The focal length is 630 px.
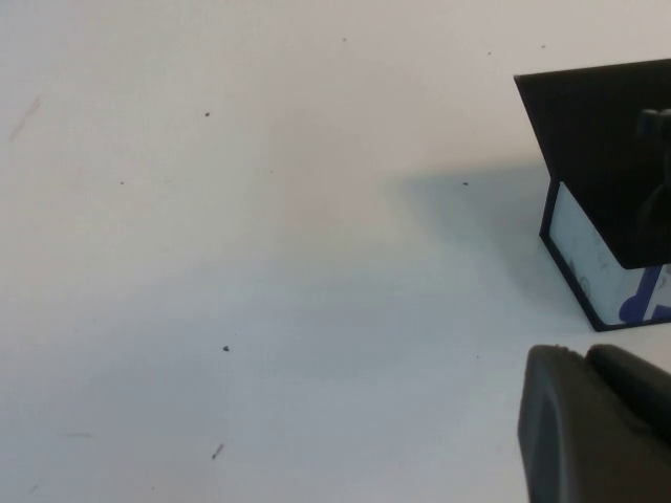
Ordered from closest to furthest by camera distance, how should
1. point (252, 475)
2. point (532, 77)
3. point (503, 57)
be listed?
point (252, 475) → point (532, 77) → point (503, 57)

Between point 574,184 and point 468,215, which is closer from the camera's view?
point 574,184

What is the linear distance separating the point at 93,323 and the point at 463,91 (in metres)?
0.318

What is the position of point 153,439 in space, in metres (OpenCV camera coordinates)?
(-0.082, 0.083, 0.293)

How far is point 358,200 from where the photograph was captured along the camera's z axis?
407 mm

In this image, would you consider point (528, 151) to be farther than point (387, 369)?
Yes

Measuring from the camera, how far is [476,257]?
36.0 cm

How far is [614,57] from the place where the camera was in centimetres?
50.6

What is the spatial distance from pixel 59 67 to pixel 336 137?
0.298m

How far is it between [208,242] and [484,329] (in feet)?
0.574

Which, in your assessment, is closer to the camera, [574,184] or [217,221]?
[574,184]

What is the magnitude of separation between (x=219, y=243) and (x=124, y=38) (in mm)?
339

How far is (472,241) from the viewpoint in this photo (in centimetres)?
37.0

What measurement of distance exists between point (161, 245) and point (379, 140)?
0.170m

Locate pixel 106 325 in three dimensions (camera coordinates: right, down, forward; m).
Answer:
(-0.123, 0.036, 0.348)

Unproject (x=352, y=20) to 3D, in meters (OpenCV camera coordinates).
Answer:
(0.020, -0.227, 0.603)

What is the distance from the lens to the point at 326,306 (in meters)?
0.343

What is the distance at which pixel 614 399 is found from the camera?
9.1cm

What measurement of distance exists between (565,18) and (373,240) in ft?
1.076

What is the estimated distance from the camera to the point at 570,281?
0.335 m

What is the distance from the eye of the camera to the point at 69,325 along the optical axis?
0.351m

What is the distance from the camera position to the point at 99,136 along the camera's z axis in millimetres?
494

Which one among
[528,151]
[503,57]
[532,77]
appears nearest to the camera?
[532,77]
